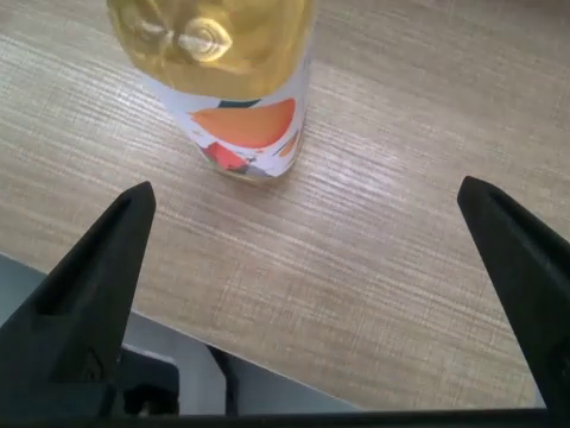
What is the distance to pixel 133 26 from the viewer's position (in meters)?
0.10

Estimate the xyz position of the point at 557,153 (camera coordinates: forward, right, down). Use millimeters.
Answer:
(250, 173, -38)

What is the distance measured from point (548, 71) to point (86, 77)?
30.6 cm

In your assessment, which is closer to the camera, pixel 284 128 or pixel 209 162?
pixel 284 128

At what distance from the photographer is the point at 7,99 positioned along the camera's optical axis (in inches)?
9.90

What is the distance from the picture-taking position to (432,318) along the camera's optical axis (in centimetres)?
23.2

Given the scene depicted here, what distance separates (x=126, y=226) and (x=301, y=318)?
156 mm

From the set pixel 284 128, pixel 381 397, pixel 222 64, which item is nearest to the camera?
pixel 222 64

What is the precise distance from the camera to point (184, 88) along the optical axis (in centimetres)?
11.8

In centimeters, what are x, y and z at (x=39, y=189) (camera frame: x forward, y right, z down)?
(24.2, -15.6, -1.6)

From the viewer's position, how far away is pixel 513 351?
23.1 cm

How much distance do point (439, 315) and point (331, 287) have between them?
66 mm

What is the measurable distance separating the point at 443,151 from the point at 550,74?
0.302 feet

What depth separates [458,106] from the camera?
0.25 meters

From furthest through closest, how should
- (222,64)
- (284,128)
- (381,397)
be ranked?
(381,397), (284,128), (222,64)

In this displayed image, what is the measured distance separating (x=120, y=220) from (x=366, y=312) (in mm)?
173

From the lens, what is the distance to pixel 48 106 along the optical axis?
0.25 metres

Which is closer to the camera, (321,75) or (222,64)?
(222,64)

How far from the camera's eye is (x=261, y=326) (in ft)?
0.76

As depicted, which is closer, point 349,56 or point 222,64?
point 222,64

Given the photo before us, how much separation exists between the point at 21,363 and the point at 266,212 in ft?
0.60

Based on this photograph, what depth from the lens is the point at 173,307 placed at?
0.760ft

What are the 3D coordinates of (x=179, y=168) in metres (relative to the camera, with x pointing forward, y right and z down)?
(0.244, -0.067, -0.029)
